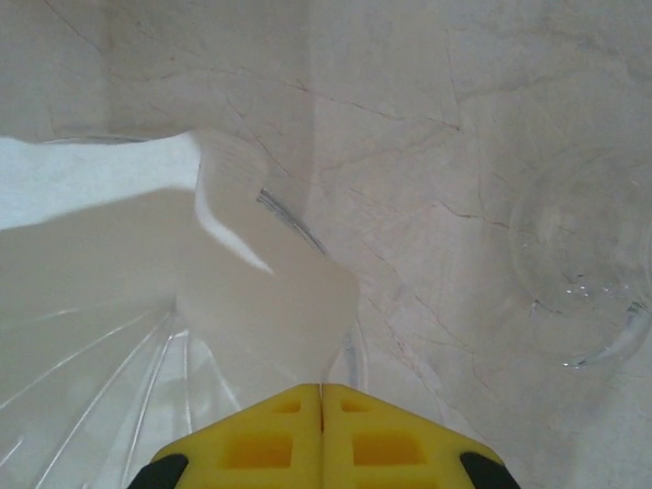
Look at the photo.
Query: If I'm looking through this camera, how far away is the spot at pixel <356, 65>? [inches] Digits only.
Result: 10.0
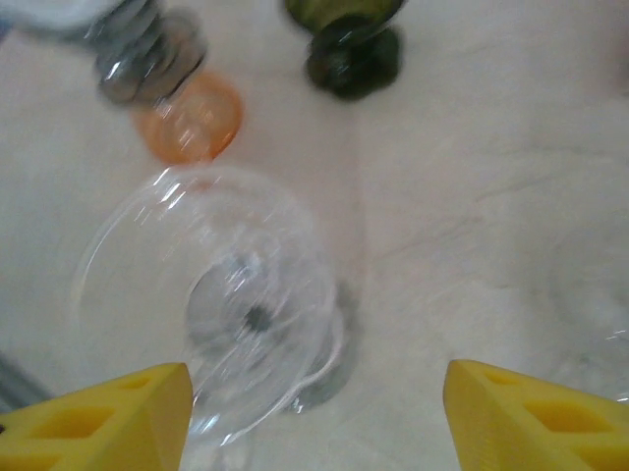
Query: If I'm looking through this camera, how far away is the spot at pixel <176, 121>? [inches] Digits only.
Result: 15.5
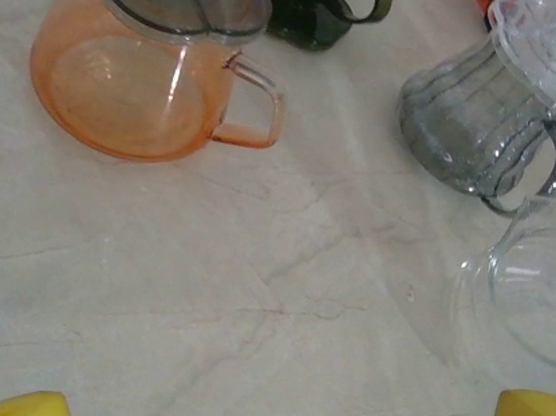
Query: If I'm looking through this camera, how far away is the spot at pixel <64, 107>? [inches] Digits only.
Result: 10.6
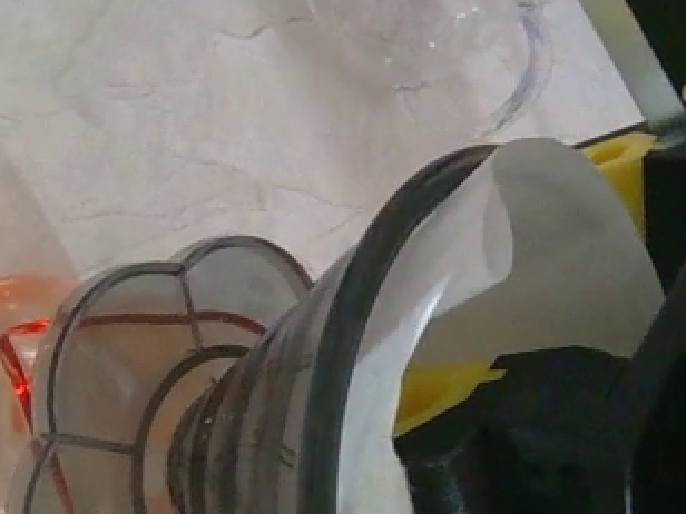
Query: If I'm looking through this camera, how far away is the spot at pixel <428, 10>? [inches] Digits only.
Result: 16.8
